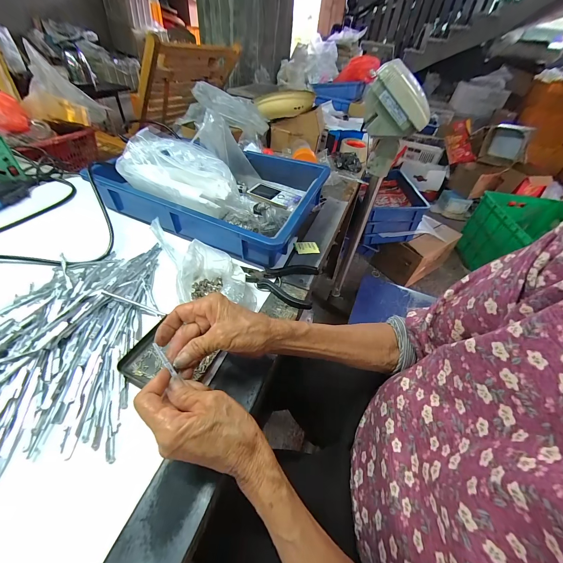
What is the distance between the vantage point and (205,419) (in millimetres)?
200

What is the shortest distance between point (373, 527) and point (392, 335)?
0.189 meters

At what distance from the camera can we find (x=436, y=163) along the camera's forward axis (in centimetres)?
233.2

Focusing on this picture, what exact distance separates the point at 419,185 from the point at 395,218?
140.0cm

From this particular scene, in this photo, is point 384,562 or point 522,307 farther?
point 384,562

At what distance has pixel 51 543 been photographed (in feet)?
0.671

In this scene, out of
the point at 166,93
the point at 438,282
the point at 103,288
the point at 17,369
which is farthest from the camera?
the point at 438,282

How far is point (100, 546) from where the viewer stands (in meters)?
0.200

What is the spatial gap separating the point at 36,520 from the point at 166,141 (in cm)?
51.9

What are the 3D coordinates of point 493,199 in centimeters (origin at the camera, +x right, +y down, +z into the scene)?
(130.5, -50.6, 159.1)

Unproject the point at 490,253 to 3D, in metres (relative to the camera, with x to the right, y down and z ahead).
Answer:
(1.221, -0.161, 1.509)

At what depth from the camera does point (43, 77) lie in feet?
2.665

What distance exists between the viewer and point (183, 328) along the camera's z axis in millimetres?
273

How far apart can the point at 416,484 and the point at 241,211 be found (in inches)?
17.37

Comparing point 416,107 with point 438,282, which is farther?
point 438,282

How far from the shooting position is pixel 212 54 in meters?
1.344

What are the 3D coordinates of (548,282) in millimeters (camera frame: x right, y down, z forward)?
(195, 1, 188)

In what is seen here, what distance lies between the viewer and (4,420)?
256 millimetres

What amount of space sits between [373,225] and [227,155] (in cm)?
85.7

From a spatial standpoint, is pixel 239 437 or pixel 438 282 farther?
pixel 438 282

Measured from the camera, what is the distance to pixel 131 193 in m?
0.477

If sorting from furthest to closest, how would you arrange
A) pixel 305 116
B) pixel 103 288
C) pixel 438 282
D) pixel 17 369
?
pixel 438 282 > pixel 305 116 > pixel 103 288 > pixel 17 369

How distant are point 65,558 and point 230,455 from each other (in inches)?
5.88
